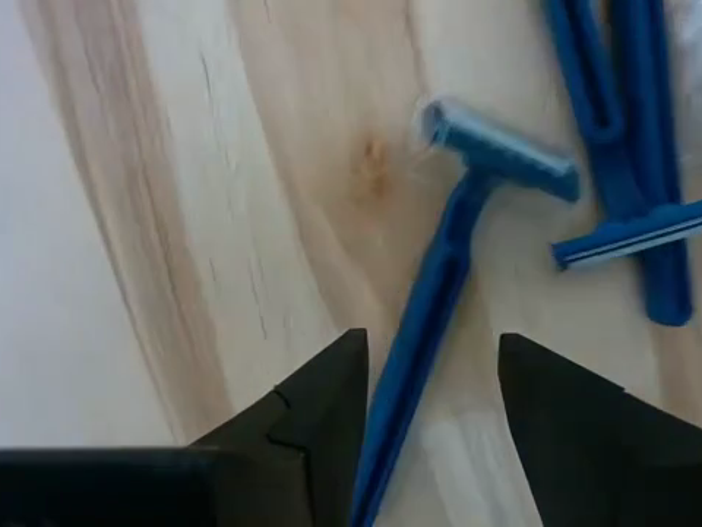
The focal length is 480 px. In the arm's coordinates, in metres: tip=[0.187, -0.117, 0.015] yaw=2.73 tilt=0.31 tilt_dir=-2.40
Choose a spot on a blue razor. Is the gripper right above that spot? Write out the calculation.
Blue razor: pixel (454, 233)
Going straight down, the gripper lands at: (426, 340)
Offset right in the picture: about 0.007 m
Offset up in the picture: about 0.027 m
Picture right, in the arm's axes = (cos(yaw), sin(yaw)) = (cos(2.73), sin(2.73)) = (-0.916, 0.400)
Picture up, in the arm's axes = (-sin(yaw), cos(yaw)) = (-0.400, -0.916)
Move = offset right * picture right + offset up * picture up = 0.007 * (-0.916, 0.400) + 0.027 * (-0.400, -0.916) = (-0.017, -0.022) m
Target = tip + move = (0.187, -0.117) + (-0.017, -0.022) = (0.170, -0.139) m
Distance to move = sqrt((-0.017)^2 + (-0.022)^2) = 0.028 m
Lined up (within 0.02 m)? 0.028 >= 0.02, so no
